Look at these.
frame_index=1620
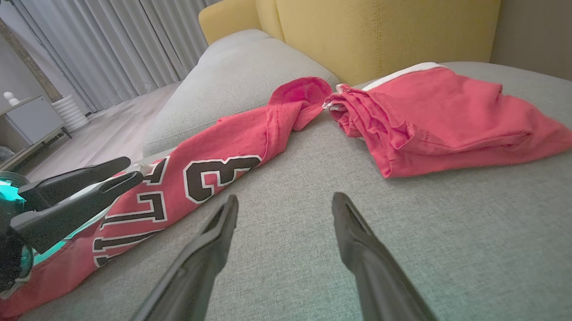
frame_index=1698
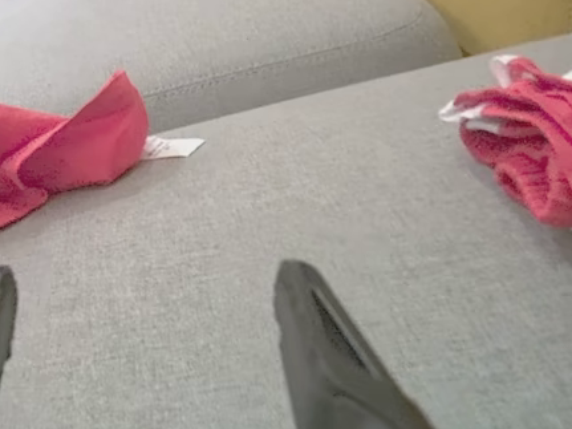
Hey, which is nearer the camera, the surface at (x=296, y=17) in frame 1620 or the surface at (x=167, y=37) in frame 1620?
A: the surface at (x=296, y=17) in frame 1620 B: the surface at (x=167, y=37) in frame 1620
A
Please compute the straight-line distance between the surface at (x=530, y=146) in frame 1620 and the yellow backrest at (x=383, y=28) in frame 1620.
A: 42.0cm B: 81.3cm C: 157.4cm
A
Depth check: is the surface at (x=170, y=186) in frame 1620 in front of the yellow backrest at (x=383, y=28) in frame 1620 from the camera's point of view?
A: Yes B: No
A
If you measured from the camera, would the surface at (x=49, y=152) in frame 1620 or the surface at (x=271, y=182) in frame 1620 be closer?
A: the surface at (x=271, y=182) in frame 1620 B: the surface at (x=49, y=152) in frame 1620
A
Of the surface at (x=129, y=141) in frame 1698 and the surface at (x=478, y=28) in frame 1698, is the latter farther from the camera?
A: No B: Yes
B
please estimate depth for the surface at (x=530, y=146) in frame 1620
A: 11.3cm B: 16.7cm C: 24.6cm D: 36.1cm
B
